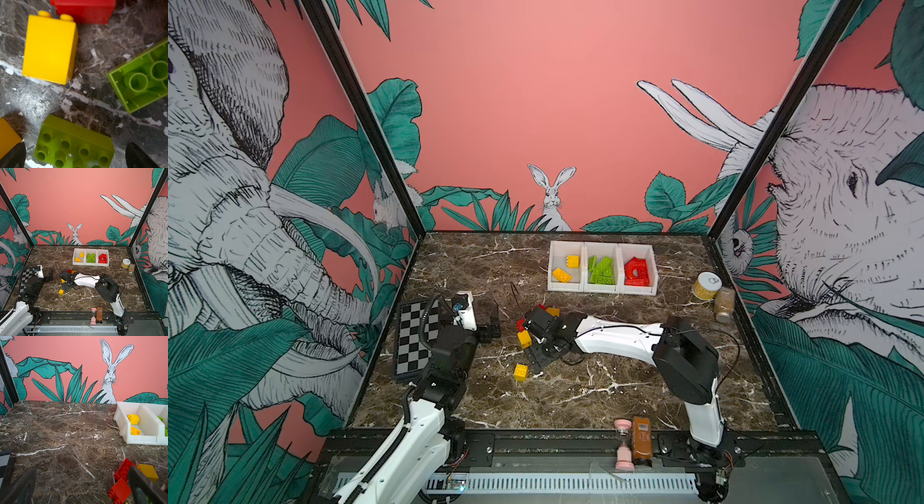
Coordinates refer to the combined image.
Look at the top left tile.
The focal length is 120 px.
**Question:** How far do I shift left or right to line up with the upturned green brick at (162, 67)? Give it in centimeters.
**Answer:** Approximately 6.3 cm to the right.

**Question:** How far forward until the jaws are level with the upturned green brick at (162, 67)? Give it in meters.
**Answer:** The upturned green brick at (162, 67) is 0.019 m ahead.

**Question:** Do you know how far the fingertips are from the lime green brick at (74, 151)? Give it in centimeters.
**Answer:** The fingertips are 0.3 cm from the lime green brick at (74, 151).

